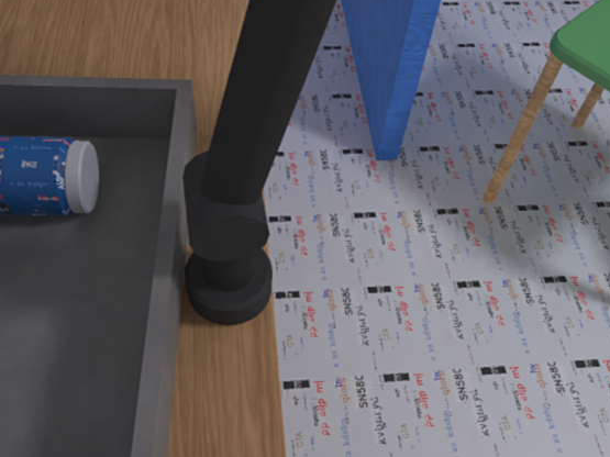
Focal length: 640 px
Q1. How far away from the viewer does the jar at x=13, y=176 sit?
A1. ~56.3cm.

Q2. is the spot at x=279, y=272 further away than 200cm from cam
Reply YES or NO.
A2. NO.

Q3. Tell me the distance from the camera to the spot at x=212, y=302.
A3. ~54.2cm.

Q4. How far is the spot at x=555, y=146 from me, looking through this camera?
A4. ~162.6cm.

Q5. distance between the spot at x=212, y=302 and the spot at x=133, y=84?
A5. ~24.0cm.

Q6. Find the depth of the spot at x=547, y=400.
A6. ~123.6cm.

